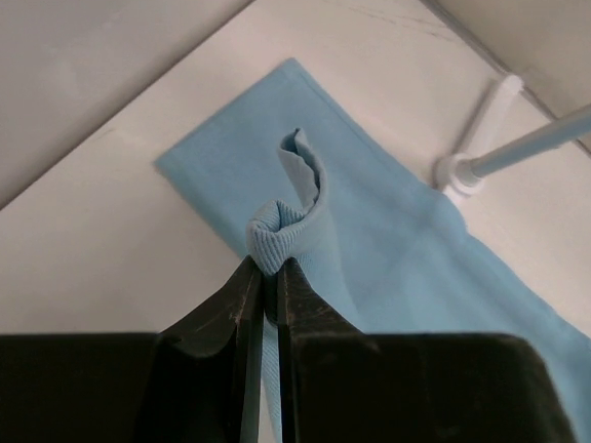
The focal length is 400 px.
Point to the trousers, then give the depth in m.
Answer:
[389,245], 0.457 m

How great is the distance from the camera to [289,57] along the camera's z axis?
0.499m

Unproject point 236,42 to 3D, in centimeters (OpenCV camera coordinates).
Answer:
(-7.2, -21.8, 48.4)

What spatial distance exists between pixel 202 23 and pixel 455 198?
37.0cm

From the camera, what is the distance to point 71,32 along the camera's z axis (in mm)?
312

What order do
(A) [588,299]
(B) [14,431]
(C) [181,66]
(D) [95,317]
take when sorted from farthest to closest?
(A) [588,299], (C) [181,66], (D) [95,317], (B) [14,431]

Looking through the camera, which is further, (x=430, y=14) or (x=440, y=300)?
(x=430, y=14)

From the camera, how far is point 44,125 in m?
0.371

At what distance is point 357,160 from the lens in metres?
0.484

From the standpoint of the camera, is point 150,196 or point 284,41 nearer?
point 150,196

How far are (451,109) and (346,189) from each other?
21.0 centimetres

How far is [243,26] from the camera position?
0.493 m

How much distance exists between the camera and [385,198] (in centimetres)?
47.7

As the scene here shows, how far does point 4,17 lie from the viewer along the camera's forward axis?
25.7 centimetres

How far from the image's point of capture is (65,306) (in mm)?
370

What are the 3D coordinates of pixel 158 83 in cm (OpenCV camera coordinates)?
(-15.4, -15.5, 44.5)

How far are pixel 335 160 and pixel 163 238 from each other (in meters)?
0.214

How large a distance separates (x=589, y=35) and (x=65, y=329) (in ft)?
2.275
